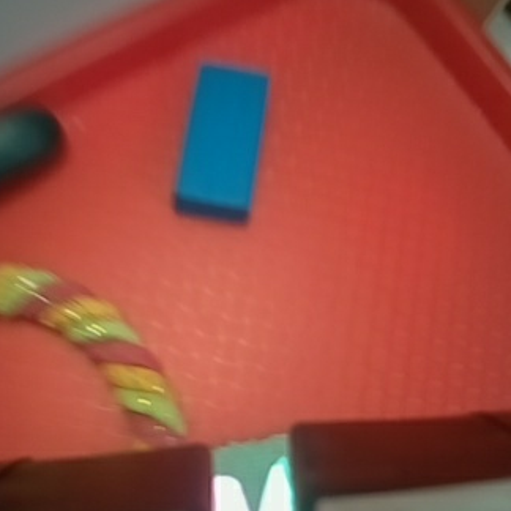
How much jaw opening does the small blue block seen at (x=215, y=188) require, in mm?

29mm

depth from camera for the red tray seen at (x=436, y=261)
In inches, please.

8.8in

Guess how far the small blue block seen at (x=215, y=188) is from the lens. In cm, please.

20.6cm

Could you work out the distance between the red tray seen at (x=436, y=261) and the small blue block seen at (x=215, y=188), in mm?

99mm

